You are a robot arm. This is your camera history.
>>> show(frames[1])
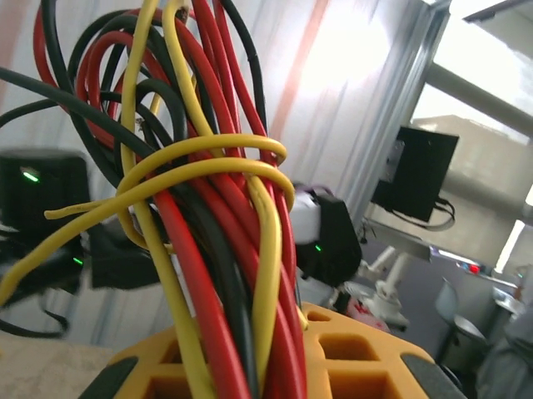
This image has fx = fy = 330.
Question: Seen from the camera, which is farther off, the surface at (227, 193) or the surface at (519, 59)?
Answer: the surface at (519, 59)

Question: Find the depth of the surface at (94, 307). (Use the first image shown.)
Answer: 69.4 centimetres

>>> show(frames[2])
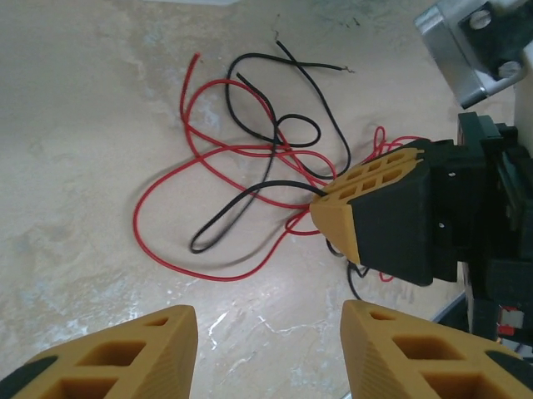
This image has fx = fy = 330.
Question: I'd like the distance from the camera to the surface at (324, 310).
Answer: 32.3 centimetres

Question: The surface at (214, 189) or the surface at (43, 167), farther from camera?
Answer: the surface at (214, 189)

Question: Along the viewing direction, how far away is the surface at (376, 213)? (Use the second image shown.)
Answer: 14.9 centimetres

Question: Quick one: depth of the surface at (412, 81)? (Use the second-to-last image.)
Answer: 78.3 centimetres

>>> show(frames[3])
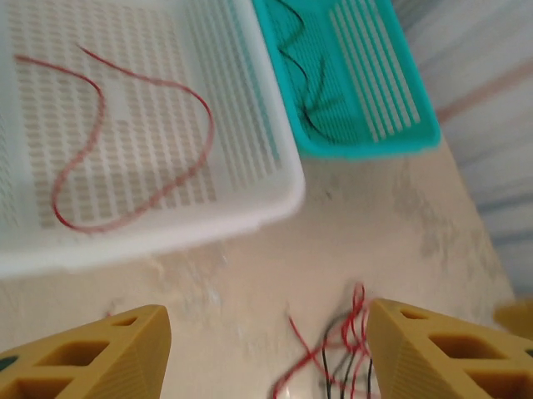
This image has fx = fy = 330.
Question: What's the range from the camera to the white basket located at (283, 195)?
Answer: 29.9 centimetres

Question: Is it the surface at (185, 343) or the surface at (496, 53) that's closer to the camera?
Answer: the surface at (185, 343)

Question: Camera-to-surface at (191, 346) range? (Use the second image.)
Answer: 8.9 centimetres

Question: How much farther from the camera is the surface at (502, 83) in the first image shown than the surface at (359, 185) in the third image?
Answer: 195.6 centimetres

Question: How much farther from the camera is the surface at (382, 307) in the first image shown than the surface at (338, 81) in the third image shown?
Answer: 74.1 centimetres

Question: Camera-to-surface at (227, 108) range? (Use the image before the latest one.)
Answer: 27.6 centimetres

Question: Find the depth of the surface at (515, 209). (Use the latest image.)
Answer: 64.9 centimetres

